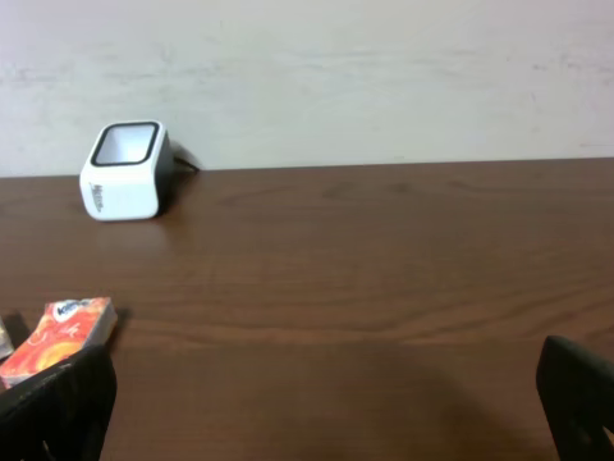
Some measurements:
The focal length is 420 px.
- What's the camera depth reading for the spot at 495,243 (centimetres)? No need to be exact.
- About 42 cm
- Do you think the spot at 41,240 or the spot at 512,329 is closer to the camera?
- The spot at 512,329
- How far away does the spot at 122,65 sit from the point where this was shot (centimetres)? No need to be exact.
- About 55 cm
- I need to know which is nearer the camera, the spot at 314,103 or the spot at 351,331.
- The spot at 351,331
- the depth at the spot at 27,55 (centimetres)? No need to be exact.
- About 55 cm
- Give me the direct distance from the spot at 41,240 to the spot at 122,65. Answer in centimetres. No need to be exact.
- About 25 cm
